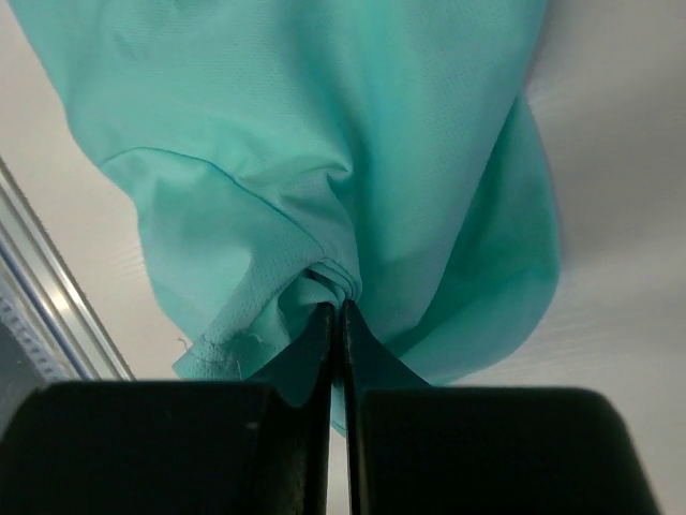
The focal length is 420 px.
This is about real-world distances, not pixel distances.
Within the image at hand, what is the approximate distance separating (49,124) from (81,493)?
30.4cm

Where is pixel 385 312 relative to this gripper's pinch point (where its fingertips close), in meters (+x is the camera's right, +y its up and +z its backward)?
(0.019, -0.004, -0.015)

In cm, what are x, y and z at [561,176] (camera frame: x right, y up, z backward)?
(8.2, 3.0, -15.7)

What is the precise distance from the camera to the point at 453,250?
0.588ft

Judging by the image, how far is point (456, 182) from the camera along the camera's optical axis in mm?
154

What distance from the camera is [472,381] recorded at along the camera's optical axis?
0.208 meters

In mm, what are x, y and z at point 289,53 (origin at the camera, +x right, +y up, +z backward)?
(-20, 75, -153)

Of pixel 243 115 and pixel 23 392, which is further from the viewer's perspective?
pixel 23 392

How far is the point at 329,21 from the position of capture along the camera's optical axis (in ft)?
0.504

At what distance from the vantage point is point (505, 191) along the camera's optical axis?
16.6 centimetres

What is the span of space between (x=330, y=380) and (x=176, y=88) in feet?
0.467

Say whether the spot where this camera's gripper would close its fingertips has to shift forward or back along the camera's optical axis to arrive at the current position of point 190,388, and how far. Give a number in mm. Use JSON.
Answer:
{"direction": "back", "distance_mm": 116}

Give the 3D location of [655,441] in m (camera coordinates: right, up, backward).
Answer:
(0.135, -0.080, -0.180)

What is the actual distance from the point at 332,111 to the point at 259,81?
29mm

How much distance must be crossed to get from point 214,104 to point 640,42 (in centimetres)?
14.9

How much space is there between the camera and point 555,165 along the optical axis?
156mm

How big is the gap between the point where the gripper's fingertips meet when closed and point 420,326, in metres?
0.046

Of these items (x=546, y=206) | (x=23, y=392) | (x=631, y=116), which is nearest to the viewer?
(x=631, y=116)

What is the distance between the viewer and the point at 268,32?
0.152 metres

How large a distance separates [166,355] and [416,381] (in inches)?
10.59

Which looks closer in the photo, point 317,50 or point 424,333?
point 317,50

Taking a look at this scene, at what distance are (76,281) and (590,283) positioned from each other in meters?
0.336

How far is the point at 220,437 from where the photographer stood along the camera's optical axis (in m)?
0.031

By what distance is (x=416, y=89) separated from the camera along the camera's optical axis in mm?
146

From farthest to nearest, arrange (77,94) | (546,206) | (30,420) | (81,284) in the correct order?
1. (81,284)
2. (77,94)
3. (546,206)
4. (30,420)

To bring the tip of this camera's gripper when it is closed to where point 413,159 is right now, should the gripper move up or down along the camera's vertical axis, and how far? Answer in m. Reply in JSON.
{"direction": "up", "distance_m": 0.054}
